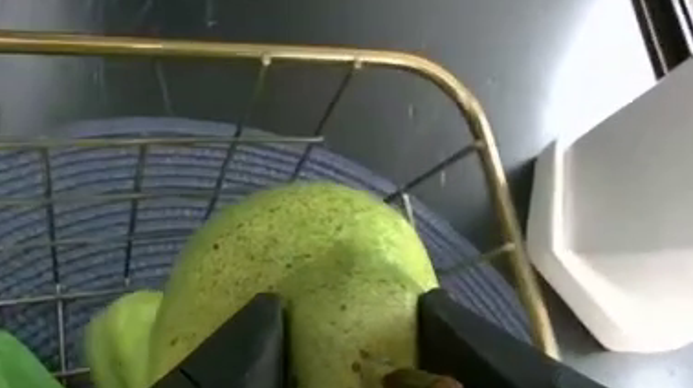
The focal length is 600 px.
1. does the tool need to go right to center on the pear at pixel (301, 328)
no
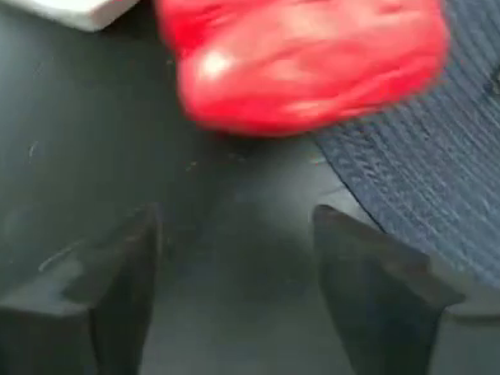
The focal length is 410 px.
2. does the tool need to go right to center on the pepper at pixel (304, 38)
yes
